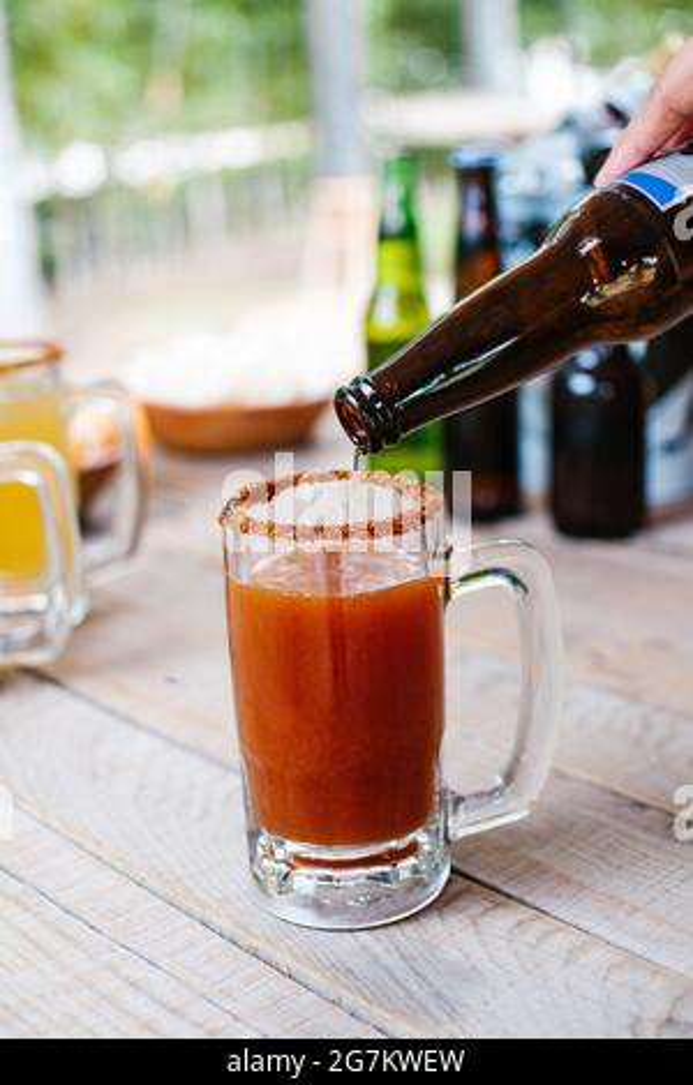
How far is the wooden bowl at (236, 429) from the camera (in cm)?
155.4
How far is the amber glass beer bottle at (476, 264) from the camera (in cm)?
135.1
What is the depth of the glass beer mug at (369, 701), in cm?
71.1
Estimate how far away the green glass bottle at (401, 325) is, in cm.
141.5
